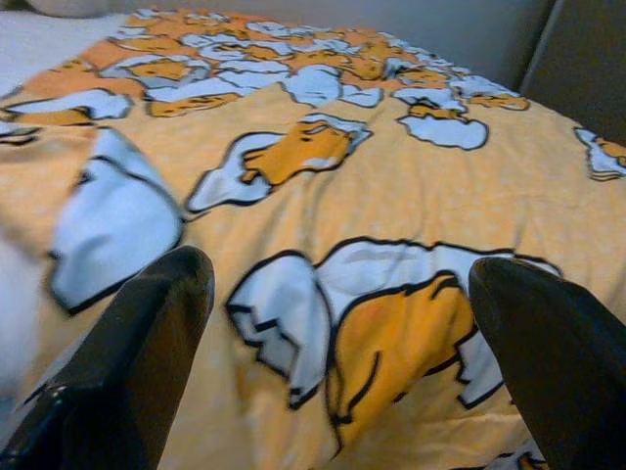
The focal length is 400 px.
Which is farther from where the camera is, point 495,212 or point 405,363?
point 495,212

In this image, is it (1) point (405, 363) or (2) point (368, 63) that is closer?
(1) point (405, 363)

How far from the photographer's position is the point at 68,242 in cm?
25.9

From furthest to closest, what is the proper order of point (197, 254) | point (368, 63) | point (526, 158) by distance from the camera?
point (368, 63) > point (526, 158) > point (197, 254)

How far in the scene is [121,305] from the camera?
6.9 cm

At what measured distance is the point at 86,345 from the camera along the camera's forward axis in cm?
6.1

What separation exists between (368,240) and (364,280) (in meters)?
0.040

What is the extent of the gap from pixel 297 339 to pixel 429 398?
138 mm

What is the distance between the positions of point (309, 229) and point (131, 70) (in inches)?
19.79

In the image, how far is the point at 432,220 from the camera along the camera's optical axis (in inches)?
15.21

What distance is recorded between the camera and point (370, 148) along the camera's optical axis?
18.83 inches

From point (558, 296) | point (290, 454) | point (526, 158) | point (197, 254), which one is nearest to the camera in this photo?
point (558, 296)

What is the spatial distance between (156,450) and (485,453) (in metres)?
0.395

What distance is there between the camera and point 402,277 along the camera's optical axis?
341 millimetres

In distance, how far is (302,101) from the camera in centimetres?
58.4

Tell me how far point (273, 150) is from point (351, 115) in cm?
16.6

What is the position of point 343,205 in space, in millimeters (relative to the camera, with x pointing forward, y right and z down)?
(382, 31, -26)

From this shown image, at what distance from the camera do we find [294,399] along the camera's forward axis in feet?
1.001

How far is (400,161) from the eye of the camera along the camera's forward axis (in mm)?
464

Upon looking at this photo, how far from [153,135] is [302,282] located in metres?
0.262

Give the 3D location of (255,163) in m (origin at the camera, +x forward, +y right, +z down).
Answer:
(0.409, -0.058, -0.072)

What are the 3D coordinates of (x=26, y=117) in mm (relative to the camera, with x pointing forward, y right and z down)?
(468, -337, -137)

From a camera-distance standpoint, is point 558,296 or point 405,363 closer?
point 558,296
